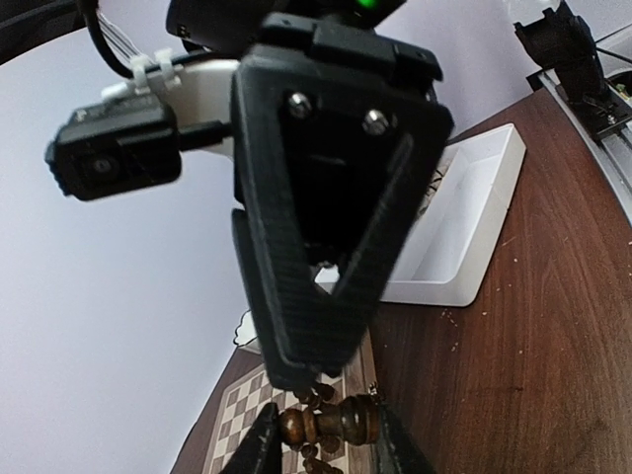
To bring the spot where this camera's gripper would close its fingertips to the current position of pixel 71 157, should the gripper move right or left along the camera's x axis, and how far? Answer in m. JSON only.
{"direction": "left", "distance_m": 0.094}

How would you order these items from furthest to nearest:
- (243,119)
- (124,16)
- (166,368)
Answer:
(124,16) > (166,368) > (243,119)

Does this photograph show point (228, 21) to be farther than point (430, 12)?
No

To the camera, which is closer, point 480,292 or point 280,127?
point 280,127

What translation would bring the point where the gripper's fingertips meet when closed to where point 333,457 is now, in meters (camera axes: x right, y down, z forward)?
(0.006, 0.135, 0.163)

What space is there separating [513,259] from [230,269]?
0.639m

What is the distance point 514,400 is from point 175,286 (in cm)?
66.3

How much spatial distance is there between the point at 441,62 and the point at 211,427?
80.3 centimetres

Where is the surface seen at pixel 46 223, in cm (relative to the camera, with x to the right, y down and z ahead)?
(-57.2, -4.8, 51.8)

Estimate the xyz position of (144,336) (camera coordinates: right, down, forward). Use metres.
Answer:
(-0.365, 0.180, 0.588)

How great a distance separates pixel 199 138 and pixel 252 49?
1.85 inches

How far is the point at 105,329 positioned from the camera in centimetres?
53.9

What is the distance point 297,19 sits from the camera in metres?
0.090

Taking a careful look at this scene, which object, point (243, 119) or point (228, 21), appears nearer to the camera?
point (243, 119)

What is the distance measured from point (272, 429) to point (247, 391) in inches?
16.60

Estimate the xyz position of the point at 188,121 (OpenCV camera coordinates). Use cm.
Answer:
(-5.7, -5.2, 12.4)

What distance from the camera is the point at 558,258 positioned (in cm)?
25.3

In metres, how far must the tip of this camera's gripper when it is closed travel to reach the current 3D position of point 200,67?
0.133

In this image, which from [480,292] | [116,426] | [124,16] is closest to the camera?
[480,292]

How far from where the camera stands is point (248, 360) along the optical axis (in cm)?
58.7

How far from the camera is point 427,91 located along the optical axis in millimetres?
101

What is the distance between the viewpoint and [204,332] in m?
0.678

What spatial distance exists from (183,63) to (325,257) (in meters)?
0.097

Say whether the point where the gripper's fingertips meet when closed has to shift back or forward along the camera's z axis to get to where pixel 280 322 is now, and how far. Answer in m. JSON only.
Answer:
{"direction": "back", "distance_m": 0.025}

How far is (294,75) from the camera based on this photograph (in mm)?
80

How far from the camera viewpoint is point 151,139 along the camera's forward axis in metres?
0.104

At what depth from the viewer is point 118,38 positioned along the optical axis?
0.698 m
